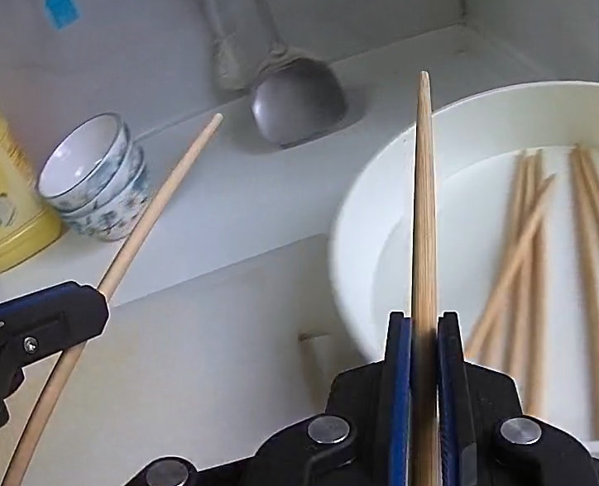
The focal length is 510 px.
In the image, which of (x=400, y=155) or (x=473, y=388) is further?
(x=400, y=155)

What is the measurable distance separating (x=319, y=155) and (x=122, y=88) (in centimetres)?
25.0

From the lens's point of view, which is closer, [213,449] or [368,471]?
[368,471]

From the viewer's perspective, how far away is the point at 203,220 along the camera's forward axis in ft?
1.647

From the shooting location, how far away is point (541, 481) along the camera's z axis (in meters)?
0.061

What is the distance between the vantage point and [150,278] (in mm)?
469

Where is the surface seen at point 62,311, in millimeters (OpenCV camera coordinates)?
(-83, 24, 162)

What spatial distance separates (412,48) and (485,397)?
1.819 ft

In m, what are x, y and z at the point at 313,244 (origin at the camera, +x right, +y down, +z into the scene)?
(0.011, 0.001, 0.411)

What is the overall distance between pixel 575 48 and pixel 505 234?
0.178m

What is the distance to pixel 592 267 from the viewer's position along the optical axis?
0.930 ft

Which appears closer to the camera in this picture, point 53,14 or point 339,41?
point 53,14

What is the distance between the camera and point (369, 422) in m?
0.084

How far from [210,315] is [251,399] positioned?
88 mm

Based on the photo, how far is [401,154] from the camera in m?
0.359

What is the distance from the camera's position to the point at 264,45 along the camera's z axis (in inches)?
21.16

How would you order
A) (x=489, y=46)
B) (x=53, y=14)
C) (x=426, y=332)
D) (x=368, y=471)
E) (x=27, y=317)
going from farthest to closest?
(x=489, y=46), (x=53, y=14), (x=27, y=317), (x=426, y=332), (x=368, y=471)

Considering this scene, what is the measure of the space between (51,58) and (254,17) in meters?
0.241

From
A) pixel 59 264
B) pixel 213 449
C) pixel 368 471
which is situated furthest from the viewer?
pixel 59 264

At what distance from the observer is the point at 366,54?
0.566 metres

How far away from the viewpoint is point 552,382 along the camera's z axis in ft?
0.819

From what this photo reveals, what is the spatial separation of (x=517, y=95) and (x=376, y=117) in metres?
0.195

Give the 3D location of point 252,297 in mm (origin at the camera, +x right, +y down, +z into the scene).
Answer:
(-37, 42, 392)
